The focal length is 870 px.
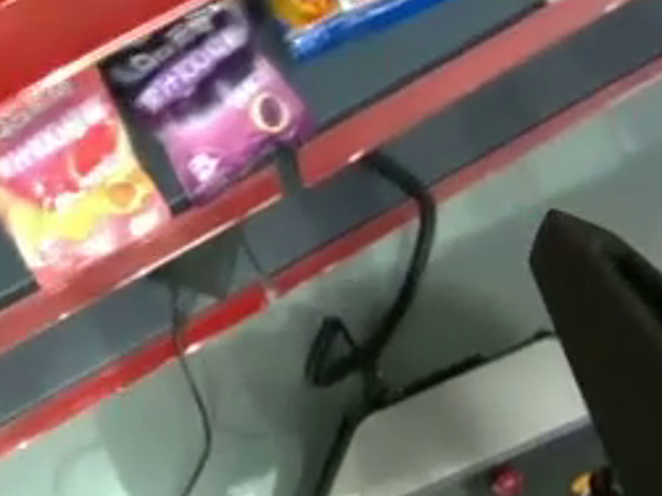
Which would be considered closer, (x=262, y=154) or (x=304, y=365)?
(x=262, y=154)

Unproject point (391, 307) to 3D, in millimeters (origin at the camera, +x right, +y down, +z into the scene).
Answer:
(74, 81, 1172)

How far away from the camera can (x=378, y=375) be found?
1173 mm

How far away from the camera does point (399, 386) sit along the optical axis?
118.5cm

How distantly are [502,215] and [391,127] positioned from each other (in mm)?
553

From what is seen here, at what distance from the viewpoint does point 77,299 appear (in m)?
0.637

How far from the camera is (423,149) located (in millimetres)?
1119

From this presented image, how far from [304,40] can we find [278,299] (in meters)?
0.524

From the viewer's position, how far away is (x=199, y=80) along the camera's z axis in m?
0.643

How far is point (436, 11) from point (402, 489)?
0.504 meters

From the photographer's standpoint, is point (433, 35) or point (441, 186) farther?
point (441, 186)

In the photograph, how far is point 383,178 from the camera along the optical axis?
1097mm

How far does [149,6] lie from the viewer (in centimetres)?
26.1

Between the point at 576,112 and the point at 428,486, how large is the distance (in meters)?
0.520

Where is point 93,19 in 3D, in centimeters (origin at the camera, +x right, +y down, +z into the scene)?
(-7.1, -6.8, 25.3)

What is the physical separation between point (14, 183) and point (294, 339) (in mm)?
579

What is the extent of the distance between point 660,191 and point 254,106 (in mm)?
796

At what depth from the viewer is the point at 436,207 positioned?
3.611 ft

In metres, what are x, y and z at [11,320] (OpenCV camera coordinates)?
(-0.238, 0.056, 0.615)

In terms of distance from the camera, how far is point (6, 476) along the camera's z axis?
3.371 feet
